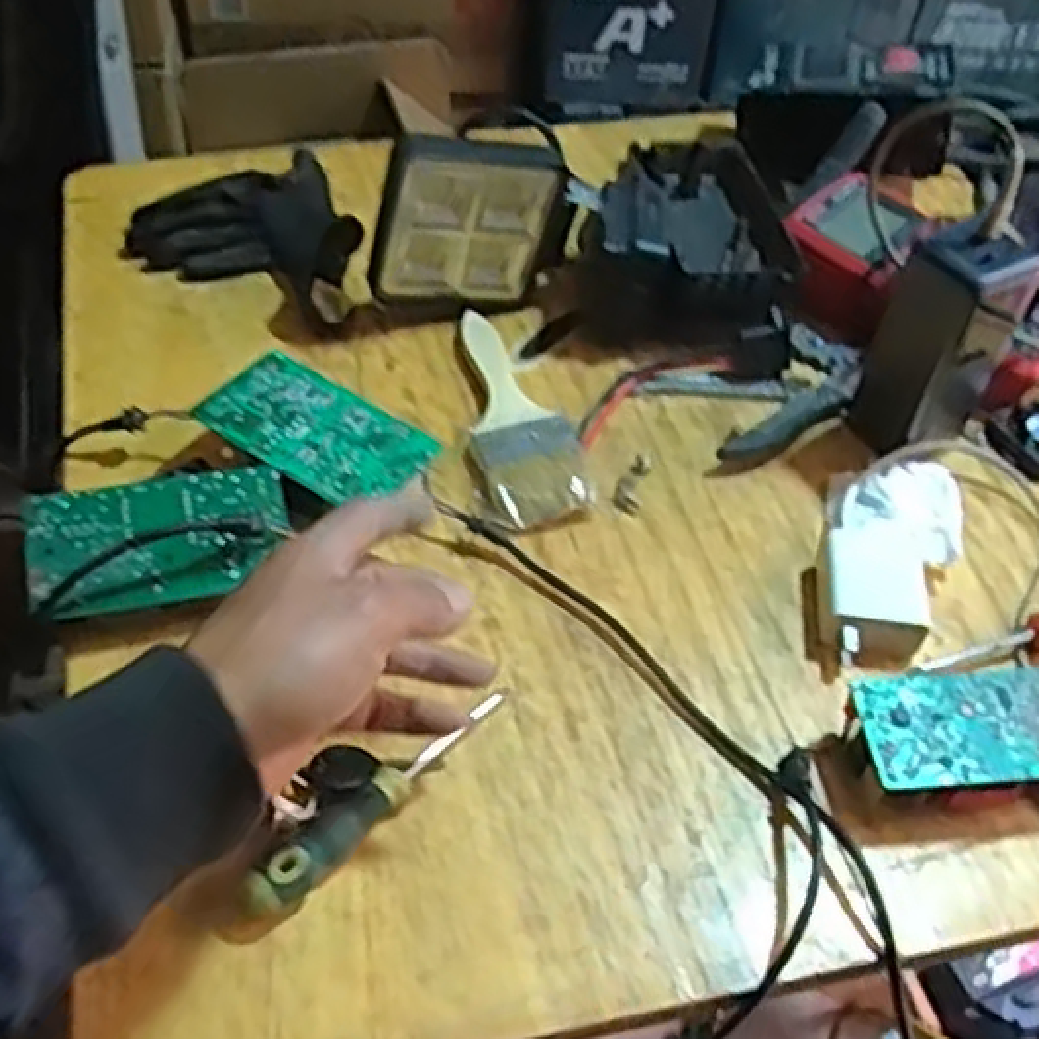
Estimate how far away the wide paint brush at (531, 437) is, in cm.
67.8
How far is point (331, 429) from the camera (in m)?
0.63
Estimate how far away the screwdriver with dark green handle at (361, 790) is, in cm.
51.5
